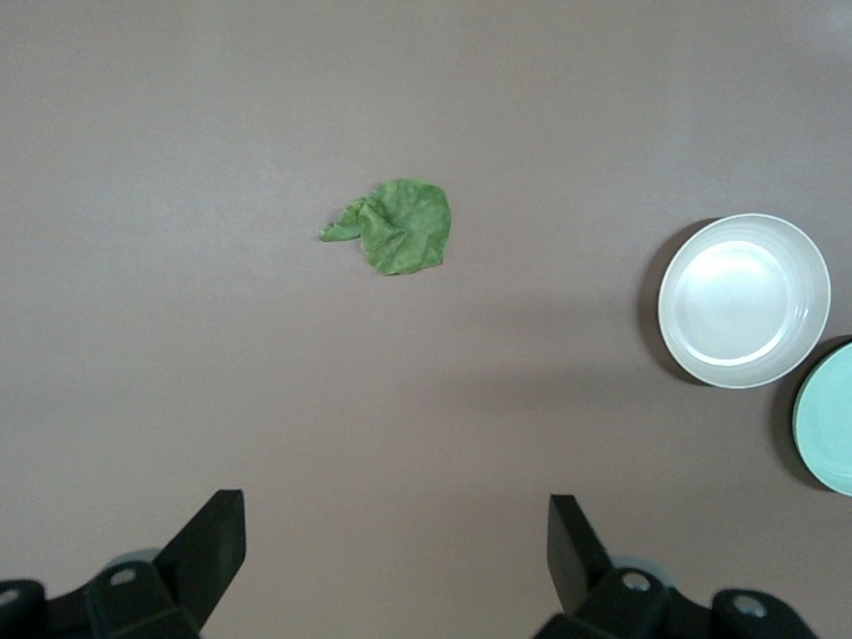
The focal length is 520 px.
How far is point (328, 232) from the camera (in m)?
0.57
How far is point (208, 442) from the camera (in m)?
0.60
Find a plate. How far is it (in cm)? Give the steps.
Position in the image: (747, 285)
Edges: (680, 365), (808, 237)
Size in the image = sqrt((808 - 680)^2 + (365 - 237)^2) = 181 px
Real size ≈ 19.8 cm
Distance = focal length * real size / size in the image = 520 * 19.8 / 181 = 56.9 cm
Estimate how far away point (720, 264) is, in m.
0.59
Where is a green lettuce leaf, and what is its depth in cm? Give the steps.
Position in the image: (401, 222)
Edges: (355, 200), (444, 249)
Size in the image = sqrt((444 - 355)^2 + (249 - 200)^2) = 102 px
Real size ≈ 11.1 cm
Distance = focal length * real size / size in the image = 520 * 11.1 / 102 = 56.6 cm
